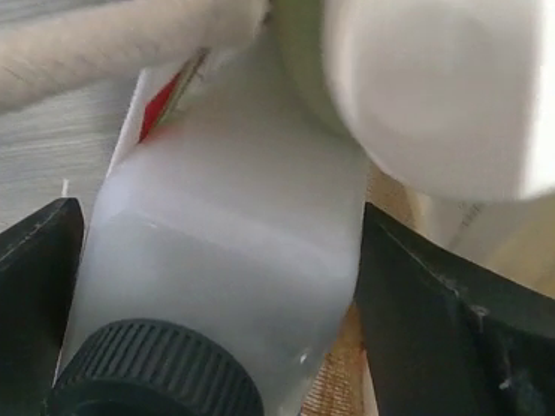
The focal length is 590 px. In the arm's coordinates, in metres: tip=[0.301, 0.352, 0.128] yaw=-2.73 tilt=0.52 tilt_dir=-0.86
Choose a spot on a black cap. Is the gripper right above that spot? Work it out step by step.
Black cap: at (154, 413)
Going straight down, the gripper lands at: (212, 214)
Error right in the image ≈ 0.003 m
Error up in the image ≈ -0.001 m
Image right, in the arm's axes = (cos(yaw), sin(yaw)) = (cos(-2.73), sin(-2.73)) = (-0.916, -0.400)
Image up, in the arm's axes = (-sin(yaw), cos(yaw)) = (0.400, -0.916)
Move = error right · image right + error up · image up = 0.003 · (-0.916, -0.400) + (-0.001) · (0.400, -0.916) = (-0.003, 0.000) m
New position = tip + move = (0.301, 0.352) + (-0.003, 0.000) = (0.298, 0.352) m
Length of the move = √((-0.003)² + 0.000²) = 0.003 m
Lined up (within 0.02 m)? 0.003 < 0.02, so yes
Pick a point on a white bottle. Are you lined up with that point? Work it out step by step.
White bottle: at (226, 220)
Going straight down, the gripper lands at: (212, 214)
Error right in the image ≈ 0.011 m
Error up in the image ≈ 0.022 m
Image right, in the arm's axes = (cos(yaw), sin(yaw)) = (cos(-2.73), sin(-2.73)) = (-0.916, -0.400)
Image up, in the arm's axes = (-sin(yaw), cos(yaw)) = (0.400, -0.916)
Move = error right · image right + error up · image up = 0.011 · (-0.916, -0.400) + 0.022 · (0.400, -0.916) = (-0.001, -0.025) m
New position = tip + move = (0.301, 0.352) + (-0.001, -0.025) = (0.300, 0.327) m
Length of the move = √((-0.001)² + (-0.025)²) = 0.025 m
Lined up (within 0.02 m)? 0.025 ≥ 0.02, so no
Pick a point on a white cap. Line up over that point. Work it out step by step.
White cap: at (506, 36)
Going straight down, the gripper lands at: (212, 214)
Error right in the image ≈ 0.049 m
Error up in the image ≈ 0.056 m
Image right, in the arm's axes = (cos(yaw), sin(yaw)) = (cos(-2.73), sin(-2.73)) = (-0.916, -0.400)
Image up, in the arm's axes = (-sin(yaw), cos(yaw)) = (0.400, -0.916)
Move = error right · image right + error up · image up = 0.049 · (-0.916, -0.400) + 0.056 · (0.400, -0.916) = (-0.022, -0.071) m
New position = tip + move = (0.301, 0.352) + (-0.022, -0.071) = (0.279, 0.281) m
Length of the move = √((-0.022)² + (-0.071)²) = 0.074 m
Lined up already (within 0.02 m)? 0.074 ≥ 0.02, so no
